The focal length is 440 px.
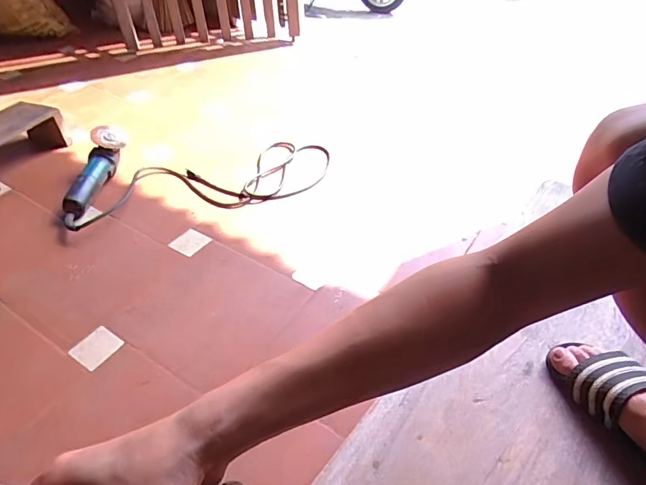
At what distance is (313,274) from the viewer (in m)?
1.384

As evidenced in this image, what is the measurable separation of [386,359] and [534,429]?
40.0cm

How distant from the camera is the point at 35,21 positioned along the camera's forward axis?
1.937m

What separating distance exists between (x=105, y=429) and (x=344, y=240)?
829 mm

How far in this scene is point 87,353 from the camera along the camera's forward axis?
33.44 inches

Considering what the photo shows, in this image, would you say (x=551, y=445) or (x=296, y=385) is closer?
(x=296, y=385)

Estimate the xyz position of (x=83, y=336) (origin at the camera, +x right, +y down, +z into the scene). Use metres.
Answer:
(-0.466, 0.183, 0.893)

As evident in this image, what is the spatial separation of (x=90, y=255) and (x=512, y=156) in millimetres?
991

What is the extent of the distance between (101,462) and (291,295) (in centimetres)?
68.0

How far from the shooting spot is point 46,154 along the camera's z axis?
1339 millimetres

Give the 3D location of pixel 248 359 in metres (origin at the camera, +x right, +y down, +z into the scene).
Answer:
(-0.134, 0.211, 0.811)

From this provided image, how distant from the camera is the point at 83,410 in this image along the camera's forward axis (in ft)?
2.498

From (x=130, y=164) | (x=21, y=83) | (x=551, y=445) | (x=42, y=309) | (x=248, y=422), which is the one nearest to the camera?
(x=248, y=422)

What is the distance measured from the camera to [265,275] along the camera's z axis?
97.9cm

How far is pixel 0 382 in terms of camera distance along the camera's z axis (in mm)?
809

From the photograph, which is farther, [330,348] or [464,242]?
[464,242]

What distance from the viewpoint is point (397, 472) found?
1.834 ft

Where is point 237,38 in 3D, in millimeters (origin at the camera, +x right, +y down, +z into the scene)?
(-400, -956, 2100)

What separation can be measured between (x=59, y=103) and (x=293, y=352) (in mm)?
1802

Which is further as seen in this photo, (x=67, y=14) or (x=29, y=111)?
(x=67, y=14)

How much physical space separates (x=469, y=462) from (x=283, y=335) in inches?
16.42

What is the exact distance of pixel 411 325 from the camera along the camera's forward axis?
1.044 feet

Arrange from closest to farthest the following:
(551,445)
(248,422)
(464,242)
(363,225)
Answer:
(248,422) → (551,445) → (464,242) → (363,225)
